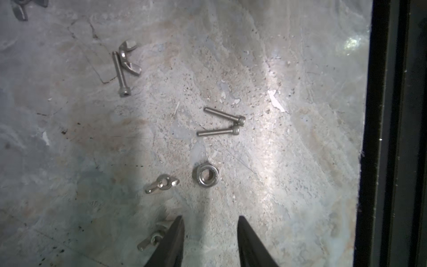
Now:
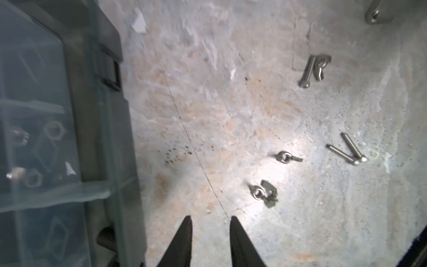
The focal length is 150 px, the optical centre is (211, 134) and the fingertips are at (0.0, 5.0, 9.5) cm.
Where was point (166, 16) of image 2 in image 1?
out of view
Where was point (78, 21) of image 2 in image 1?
out of view
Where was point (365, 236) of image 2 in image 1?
[304, 195]
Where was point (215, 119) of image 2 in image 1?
[62, 198]
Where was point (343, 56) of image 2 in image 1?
[148, 27]
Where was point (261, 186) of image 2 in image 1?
[158, 228]
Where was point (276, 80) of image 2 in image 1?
[96, 108]
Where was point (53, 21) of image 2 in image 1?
out of view
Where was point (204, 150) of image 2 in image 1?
[74, 237]
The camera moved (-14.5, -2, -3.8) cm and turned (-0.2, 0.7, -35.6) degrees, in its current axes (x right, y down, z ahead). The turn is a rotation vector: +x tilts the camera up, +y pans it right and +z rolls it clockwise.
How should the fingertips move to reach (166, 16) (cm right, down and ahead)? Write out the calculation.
Match in image 1: out of view, so can't triangulate
Depth by eye ≈ 16.1 cm
Right of the camera ≈ -4.9 cm
Down from the camera ≈ -11.9 cm
Offset = (right, down, depth) - fingertips = (-4.9, -11.9, 16.1) - (0.0, 5.0, 9.5) = (-4.9, -16.9, 6.6) cm
If I closed now, would that point be between the fingertips? no
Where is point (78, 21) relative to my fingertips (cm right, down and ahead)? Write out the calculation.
Match in image 1: out of view, so can't triangulate
Depth by eye ≈ 13.7 cm
Right of the camera ≈ -12.3 cm
Down from the camera ≈ -9.8 cm
Offset = (right, down, depth) - fingertips = (-12.3, -9.8, 13.7) - (0.0, 5.0, 9.5) = (-12.3, -14.8, 4.2) cm
If I closed now, would that point be between the fingertips? no
